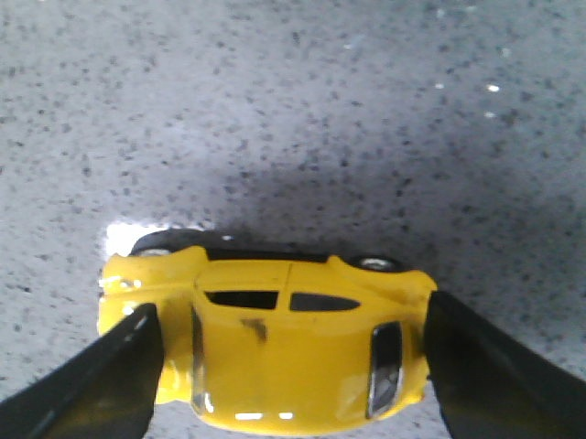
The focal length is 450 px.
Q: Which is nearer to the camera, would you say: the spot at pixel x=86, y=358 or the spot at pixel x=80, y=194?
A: spot at pixel x=86, y=358
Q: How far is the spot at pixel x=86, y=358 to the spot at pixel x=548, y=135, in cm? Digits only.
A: 13.8
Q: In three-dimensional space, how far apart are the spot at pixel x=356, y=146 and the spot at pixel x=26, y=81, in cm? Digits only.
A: 10.6
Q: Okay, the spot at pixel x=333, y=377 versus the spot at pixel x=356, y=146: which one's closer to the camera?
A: spot at pixel x=333, y=377
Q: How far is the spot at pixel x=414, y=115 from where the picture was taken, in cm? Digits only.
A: 13.9
